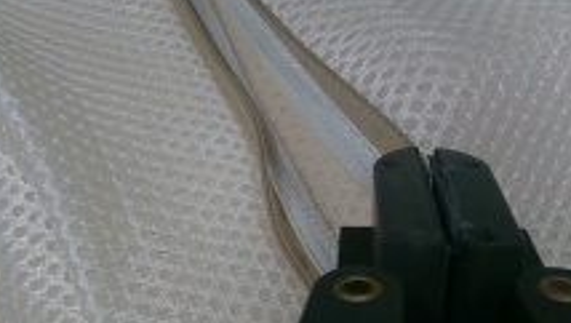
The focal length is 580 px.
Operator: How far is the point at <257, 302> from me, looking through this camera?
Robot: 0.100 meters.
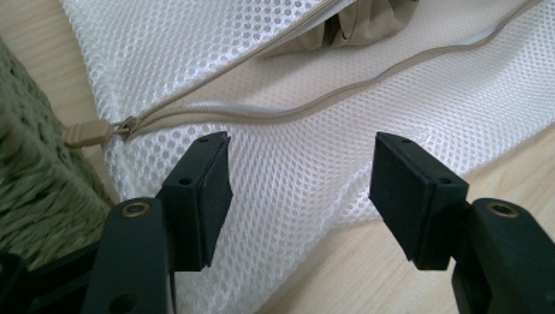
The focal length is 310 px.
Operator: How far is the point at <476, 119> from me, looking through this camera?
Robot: 0.186 meters.
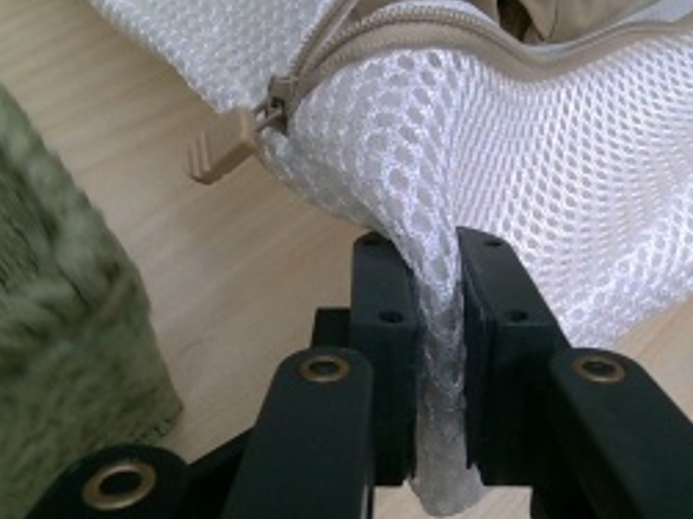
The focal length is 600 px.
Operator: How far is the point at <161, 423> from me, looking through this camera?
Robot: 0.169 meters.
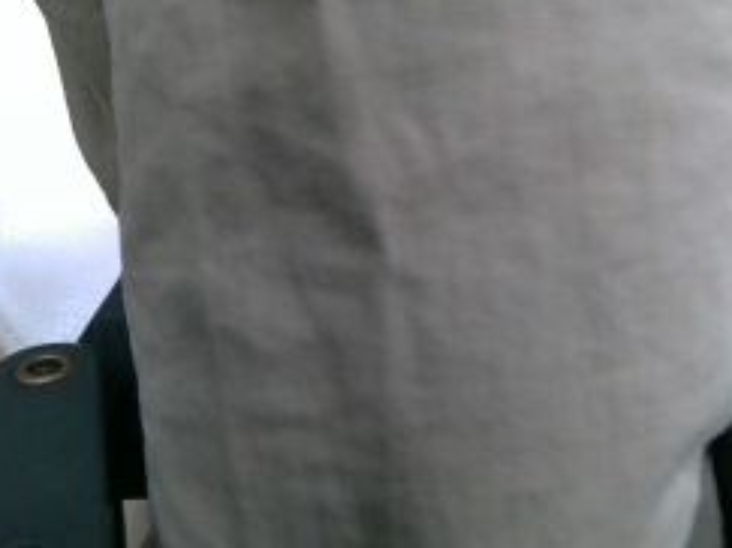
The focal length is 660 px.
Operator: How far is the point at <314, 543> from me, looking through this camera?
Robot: 0.061 meters.
